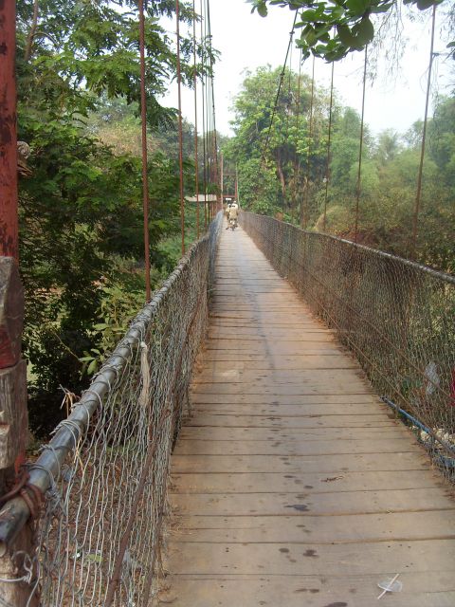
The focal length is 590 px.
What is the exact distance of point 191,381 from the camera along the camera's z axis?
4246 millimetres

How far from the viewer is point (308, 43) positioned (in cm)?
375

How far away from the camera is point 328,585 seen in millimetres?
2070

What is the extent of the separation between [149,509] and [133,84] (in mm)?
5371

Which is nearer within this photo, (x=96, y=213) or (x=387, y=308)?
(x=387, y=308)

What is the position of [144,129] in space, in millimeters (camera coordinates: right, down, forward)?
(-369, -774, 2615)

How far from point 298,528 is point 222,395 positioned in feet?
5.78

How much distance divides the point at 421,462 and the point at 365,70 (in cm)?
371

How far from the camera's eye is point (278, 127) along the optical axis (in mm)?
31875

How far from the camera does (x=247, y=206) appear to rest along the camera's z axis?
37312 mm

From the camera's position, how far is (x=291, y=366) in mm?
4879

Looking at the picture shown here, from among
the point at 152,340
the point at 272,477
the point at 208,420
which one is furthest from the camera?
the point at 208,420

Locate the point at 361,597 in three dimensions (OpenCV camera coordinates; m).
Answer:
(0.46, 1.00, 2.01)

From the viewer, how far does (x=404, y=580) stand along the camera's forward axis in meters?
2.09

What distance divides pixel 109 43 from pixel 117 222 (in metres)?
2.27

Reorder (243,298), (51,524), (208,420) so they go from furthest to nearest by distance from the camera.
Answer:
(243,298) > (208,420) > (51,524)

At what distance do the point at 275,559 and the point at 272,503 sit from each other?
426mm

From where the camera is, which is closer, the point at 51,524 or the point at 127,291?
the point at 51,524

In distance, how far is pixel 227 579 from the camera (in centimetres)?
211

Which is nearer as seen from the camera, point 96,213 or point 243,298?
point 96,213

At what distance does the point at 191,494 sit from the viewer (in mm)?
2725

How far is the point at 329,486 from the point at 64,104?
5.06 m

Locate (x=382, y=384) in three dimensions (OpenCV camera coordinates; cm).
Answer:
(109, 57, 412)
